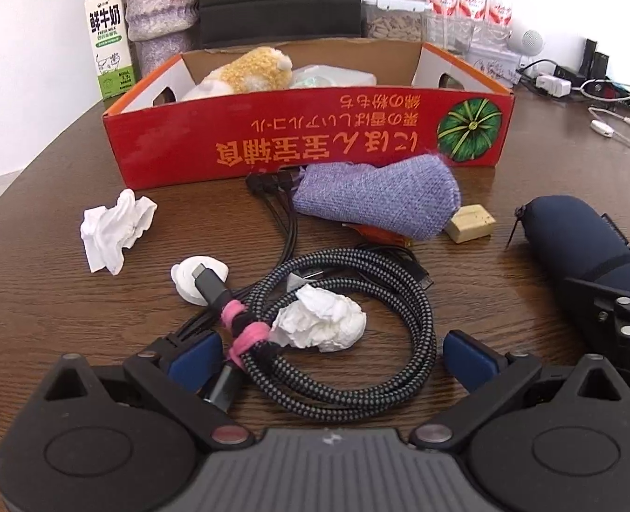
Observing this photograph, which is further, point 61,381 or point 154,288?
point 154,288

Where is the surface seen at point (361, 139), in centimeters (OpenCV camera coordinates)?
(3.4, -8.7, 24.8)

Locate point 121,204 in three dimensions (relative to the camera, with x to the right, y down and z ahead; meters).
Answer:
(-0.126, -0.032, 0.199)

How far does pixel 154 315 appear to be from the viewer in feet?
0.57

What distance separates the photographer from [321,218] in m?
0.22

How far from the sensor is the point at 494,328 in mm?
160

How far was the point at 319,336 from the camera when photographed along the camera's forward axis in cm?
14.8

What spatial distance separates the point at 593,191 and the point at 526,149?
87mm

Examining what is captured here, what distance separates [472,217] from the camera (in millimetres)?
204

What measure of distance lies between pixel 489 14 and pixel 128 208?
665 millimetres

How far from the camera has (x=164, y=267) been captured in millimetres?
199

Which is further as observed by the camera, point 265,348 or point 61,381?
point 265,348

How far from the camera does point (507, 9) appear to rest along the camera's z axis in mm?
455

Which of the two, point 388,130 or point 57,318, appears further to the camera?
point 388,130

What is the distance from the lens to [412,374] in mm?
135

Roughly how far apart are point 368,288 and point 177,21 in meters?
0.53

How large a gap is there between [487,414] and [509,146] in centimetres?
32.8

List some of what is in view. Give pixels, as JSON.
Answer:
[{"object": "braided cable coil", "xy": [423, 324]}]
